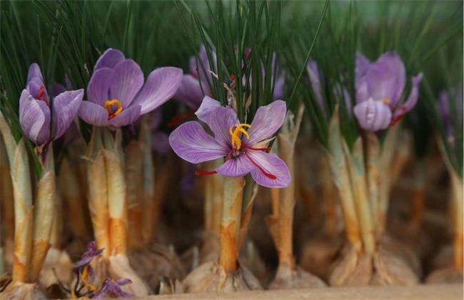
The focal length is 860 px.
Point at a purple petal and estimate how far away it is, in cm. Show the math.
Position in the image: (195, 143)
Edges: (170, 133), (225, 156)
Size in pixels = sqrt((225 - 170)^2 + (156 - 133)^2) = 60 px
Physical size: about 2.7 cm
Depth = focal length * physical size / size in pixels = 860 * 2.7 / 60 = 38.7 cm
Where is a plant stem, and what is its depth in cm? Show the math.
Position in the image: (98, 191)
Edges: (94, 127), (104, 256)
Size in pixels = sqrt((104 - 94)^2 + (256 - 127)^2) = 129 px
Physical size: about 6.5 cm
Depth = focal length * physical size / size in pixels = 860 * 6.5 / 129 = 43.3 cm
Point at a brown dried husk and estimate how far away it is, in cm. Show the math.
Position in the image: (219, 280)
Edges: (184, 279), (258, 281)
Size in pixels = sqrt((258 - 184)^2 + (281 - 279)^2) = 74 px
Physical size: about 3.7 cm
Depth = focal length * physical size / size in pixels = 860 * 3.7 / 74 = 43.0 cm
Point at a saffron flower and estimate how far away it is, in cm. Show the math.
Position in the image: (235, 142)
Edges: (173, 131), (286, 166)
Size in pixels = sqrt((286 - 173)^2 + (166 - 131)^2) = 118 px
Physical size: about 5.5 cm
Depth = focal length * physical size / size in pixels = 860 * 5.5 / 118 = 40.1 cm
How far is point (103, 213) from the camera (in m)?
0.433
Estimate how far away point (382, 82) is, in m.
0.454
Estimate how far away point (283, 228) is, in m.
0.455
